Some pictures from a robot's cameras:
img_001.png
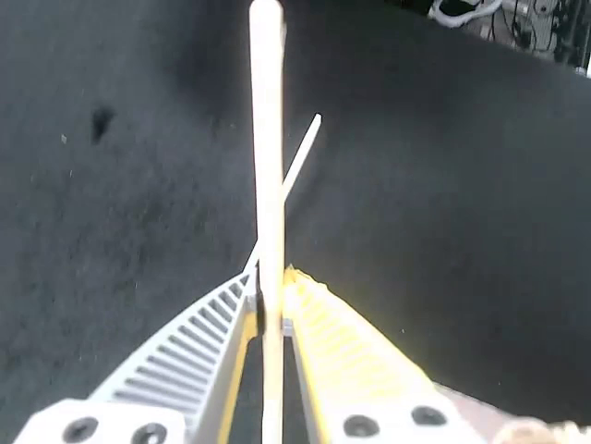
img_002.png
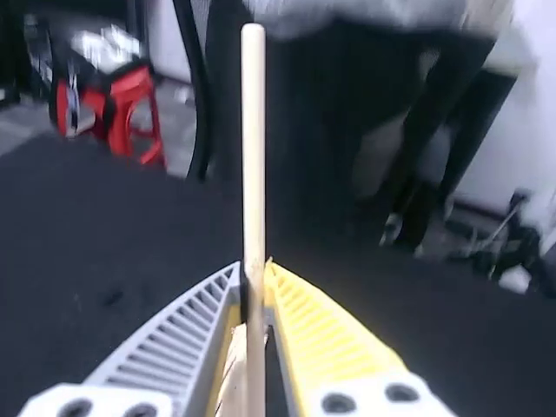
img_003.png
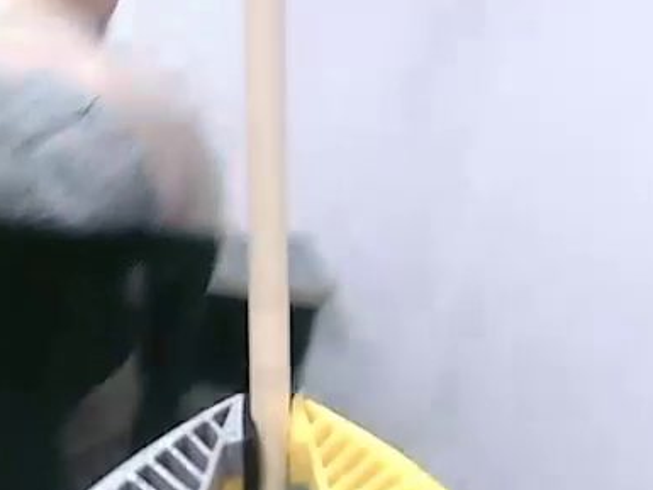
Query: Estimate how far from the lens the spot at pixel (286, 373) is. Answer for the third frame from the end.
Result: About 31.1 centimetres.
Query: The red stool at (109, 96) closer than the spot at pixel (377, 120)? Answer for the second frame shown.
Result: no
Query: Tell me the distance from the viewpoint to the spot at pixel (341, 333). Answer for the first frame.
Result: Maybe 10.1 centimetres.
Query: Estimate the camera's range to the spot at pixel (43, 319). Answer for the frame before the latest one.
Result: The camera is 34.9 centimetres from the spot at pixel (43, 319).
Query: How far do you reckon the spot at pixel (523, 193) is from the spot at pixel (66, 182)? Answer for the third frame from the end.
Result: Just about 37.5 centimetres.
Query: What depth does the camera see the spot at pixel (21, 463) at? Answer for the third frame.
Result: The depth is 67.8 centimetres.
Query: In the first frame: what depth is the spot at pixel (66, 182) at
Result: 33.0 centimetres, roughly.
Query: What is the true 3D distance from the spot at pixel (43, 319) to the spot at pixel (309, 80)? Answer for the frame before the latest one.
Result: Roughly 41.9 centimetres in a straight line.
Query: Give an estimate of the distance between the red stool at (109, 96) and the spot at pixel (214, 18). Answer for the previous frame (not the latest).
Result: ~104.1 centimetres
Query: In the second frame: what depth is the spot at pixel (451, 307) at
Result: The depth is 43.1 centimetres.
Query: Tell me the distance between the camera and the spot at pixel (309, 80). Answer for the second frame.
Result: Depth: 54.3 centimetres.
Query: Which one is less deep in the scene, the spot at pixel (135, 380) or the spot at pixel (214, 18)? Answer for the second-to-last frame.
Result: Pretty sure it's the spot at pixel (135, 380).
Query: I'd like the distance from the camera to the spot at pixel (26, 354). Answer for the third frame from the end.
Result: Roughly 30.3 centimetres.
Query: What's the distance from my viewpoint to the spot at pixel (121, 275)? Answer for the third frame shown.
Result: 66.0 centimetres.
